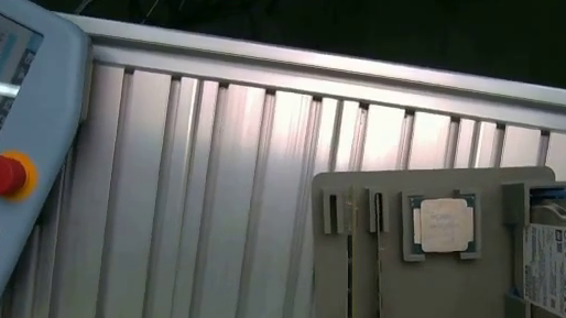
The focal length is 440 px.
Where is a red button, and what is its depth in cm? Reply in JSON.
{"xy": [2, 176], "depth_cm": 30.5}
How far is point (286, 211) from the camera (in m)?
0.370
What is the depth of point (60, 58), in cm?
32.3
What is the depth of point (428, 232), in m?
0.354
